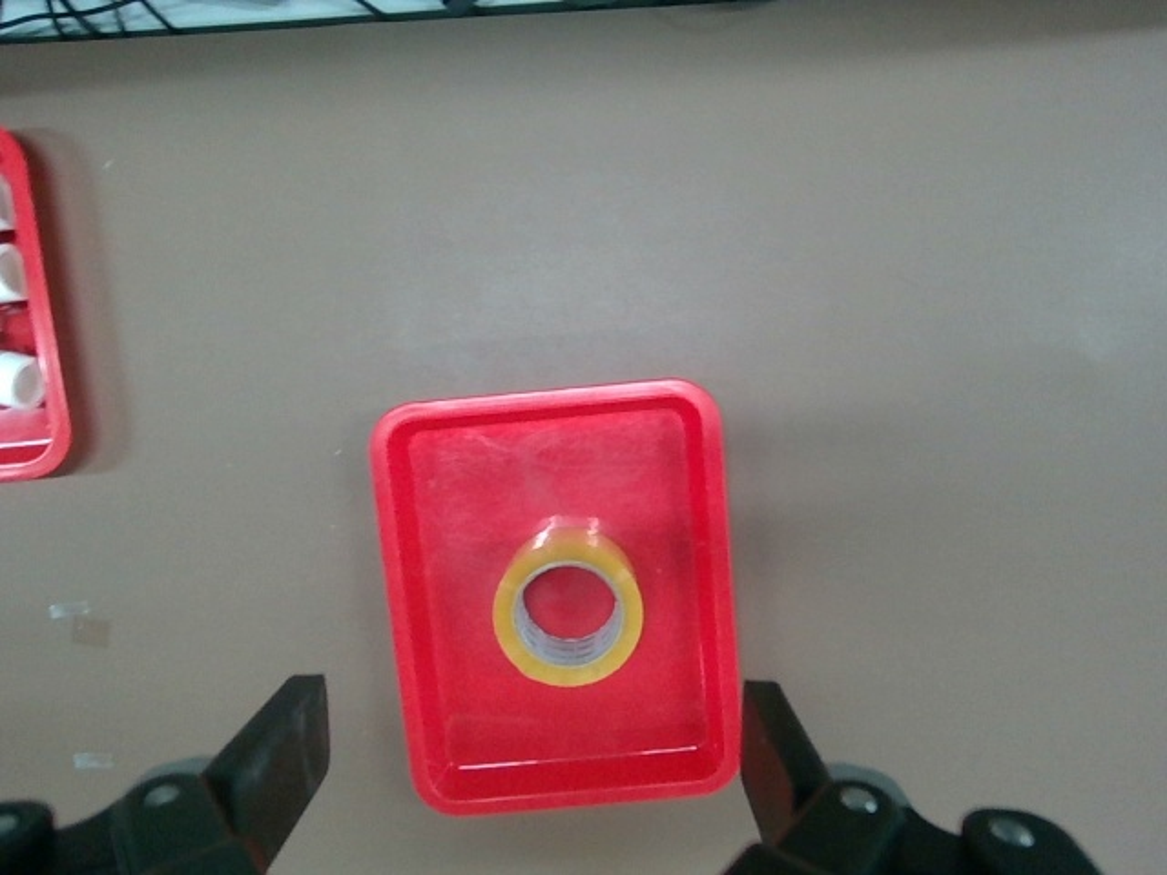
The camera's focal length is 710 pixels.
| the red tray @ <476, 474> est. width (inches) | 10 |
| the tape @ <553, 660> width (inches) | 4 |
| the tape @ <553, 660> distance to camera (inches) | 21 |
